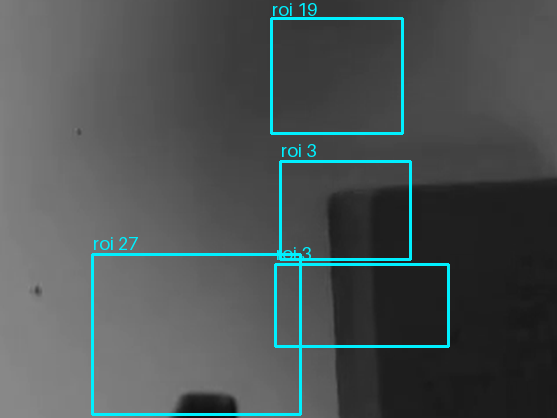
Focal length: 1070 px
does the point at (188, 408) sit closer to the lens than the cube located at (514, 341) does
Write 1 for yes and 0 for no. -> 1
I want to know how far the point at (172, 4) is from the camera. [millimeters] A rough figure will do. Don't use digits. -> two hundred eight millimetres
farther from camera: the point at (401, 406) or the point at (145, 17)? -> the point at (145, 17)
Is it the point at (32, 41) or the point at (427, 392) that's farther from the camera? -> the point at (32, 41)
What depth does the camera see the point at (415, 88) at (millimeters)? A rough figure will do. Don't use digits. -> two hundred twelve millimetres
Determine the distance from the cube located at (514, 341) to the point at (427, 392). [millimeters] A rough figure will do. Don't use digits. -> fifteen millimetres
